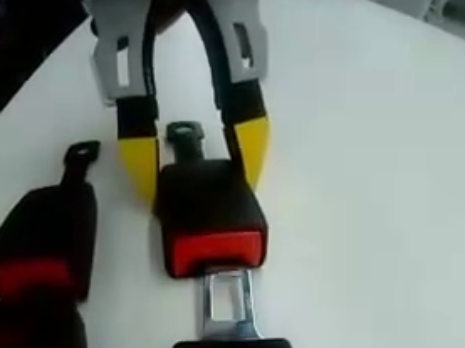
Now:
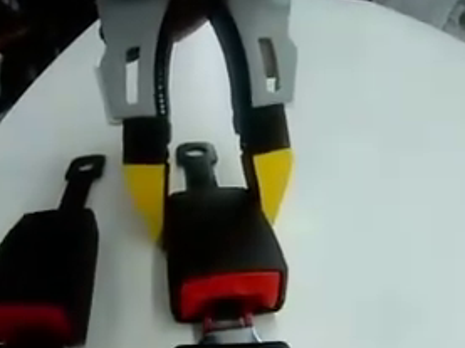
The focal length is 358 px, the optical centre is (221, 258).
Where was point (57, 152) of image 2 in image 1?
[54, 140]
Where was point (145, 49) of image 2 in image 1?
[133, 38]
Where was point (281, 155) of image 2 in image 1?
[258, 124]
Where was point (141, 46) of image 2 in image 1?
[130, 35]
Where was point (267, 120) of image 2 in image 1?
[245, 94]
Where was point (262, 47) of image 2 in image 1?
[237, 31]
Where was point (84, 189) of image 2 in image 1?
[82, 169]
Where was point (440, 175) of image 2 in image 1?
[418, 150]
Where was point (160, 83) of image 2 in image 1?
[148, 67]
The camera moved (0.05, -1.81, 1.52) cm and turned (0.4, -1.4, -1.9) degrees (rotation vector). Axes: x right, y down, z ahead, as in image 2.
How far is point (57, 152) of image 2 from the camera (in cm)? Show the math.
In image 1: (54, 140)
Lens distortion: too large to triangulate
Depth ≈ 27.1 cm
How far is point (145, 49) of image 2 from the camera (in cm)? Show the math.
In image 1: (133, 38)
Lens distortion: too large to triangulate
Depth ≈ 13.9 cm
